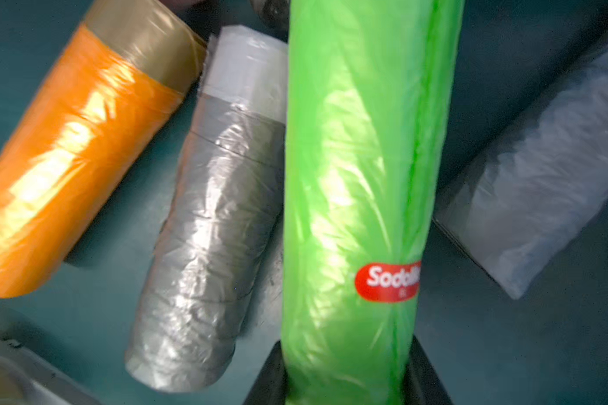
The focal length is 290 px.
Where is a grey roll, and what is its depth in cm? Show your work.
Position in the image: (227, 205)
Endpoints: (173, 392), (270, 37)
Apparent span = √((270 − 173)² + (392 − 37)²) = 368 px
Actual span ≈ 14.1 cm
Depth = focal length × actual span ÷ apparent span = 290 × 14.1 ÷ 368 = 11.1 cm
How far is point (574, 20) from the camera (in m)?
0.147
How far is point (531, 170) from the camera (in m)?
0.117
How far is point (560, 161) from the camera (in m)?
0.115
